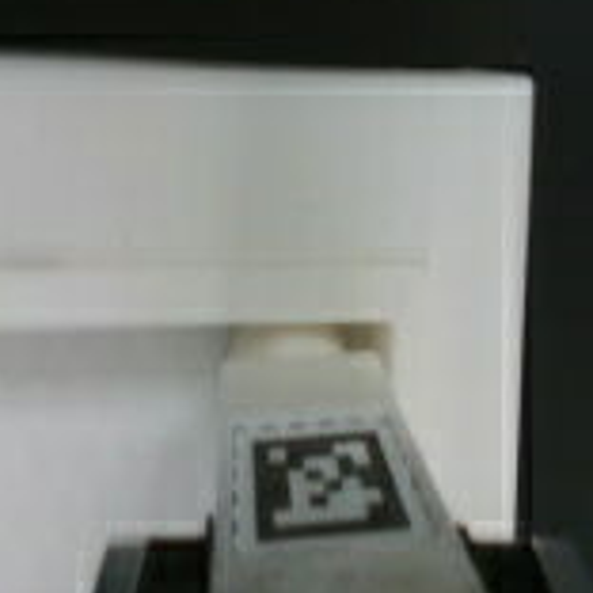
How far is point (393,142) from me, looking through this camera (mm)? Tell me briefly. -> In this image, the depth of point (393,142) is roughly 115 mm.
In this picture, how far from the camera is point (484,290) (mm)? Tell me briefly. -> The depth of point (484,290) is 119 mm.
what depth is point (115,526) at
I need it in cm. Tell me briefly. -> Measured from the camera, point (115,526) is 14.8 cm away.
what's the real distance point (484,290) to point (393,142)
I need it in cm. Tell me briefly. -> Point (484,290) and point (393,142) sit about 2.5 cm from each other.
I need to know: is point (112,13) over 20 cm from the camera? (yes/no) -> No
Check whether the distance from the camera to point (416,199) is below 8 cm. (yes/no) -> No
